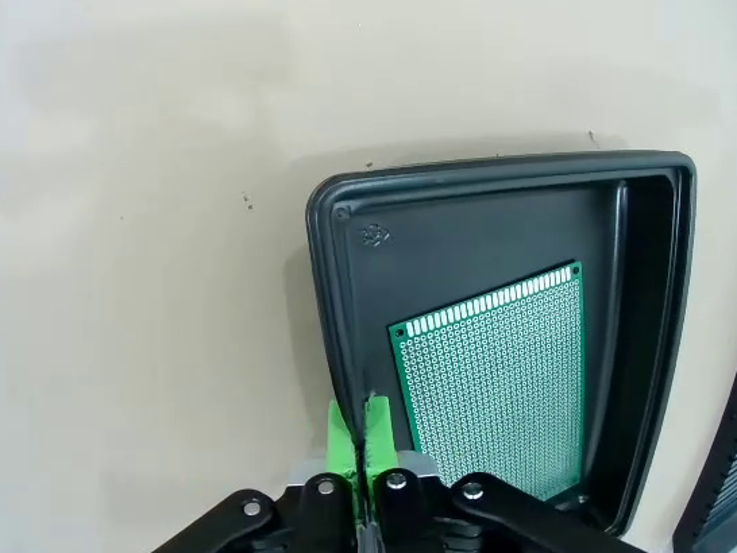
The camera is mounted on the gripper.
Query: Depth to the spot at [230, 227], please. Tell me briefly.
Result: I'd say 5.2 inches.
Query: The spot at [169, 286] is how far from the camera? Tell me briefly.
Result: Approximately 5.2 inches.
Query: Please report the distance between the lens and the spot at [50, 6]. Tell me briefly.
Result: 3.8 inches from the camera.
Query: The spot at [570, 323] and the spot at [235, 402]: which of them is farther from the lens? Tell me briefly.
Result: The spot at [570, 323] is the more distant one.
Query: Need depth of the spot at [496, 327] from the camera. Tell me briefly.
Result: Somewhere near 6.4 inches.
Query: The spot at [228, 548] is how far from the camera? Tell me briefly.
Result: The spot at [228, 548] sits about 3.3 inches away.
